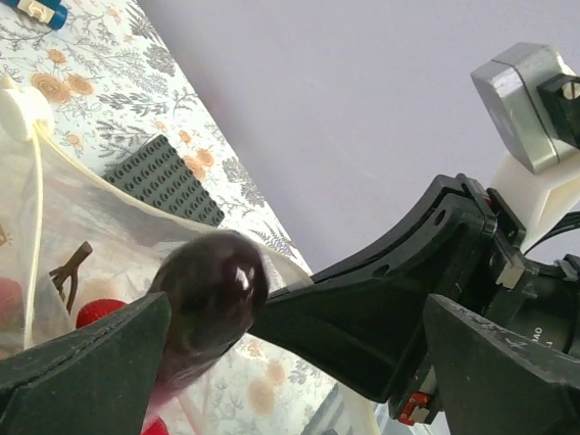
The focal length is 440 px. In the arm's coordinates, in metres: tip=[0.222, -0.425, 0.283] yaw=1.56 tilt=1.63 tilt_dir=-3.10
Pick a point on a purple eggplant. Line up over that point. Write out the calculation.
Purple eggplant: pixel (212, 280)
Spot straight below the gripper: (215, 350)
Error right in the picture ≈ -0.019 m
Error up in the picture ≈ 0.012 m
Picture right, in the arm's axes = (cos(yaw), sin(yaw)) = (cos(1.56), sin(1.56)) = (0.011, 1.000)
Picture up, in the arm's axes = (-sin(yaw), cos(yaw)) = (-1.000, 0.011)
Move = error right * picture right + error up * picture up = -0.019 * (0.011, 1.000) + 0.012 * (-1.000, 0.011) = (-0.012, -0.019) m
Target = tip + move = (0.222, -0.425) + (-0.012, -0.019) = (0.210, -0.444) m
Length of the move = sqrt((-0.012)^2 + (-0.019)^2) = 0.022 m
Lined up before the move (within 0.02 m)? 0.022 >= 0.02, so no
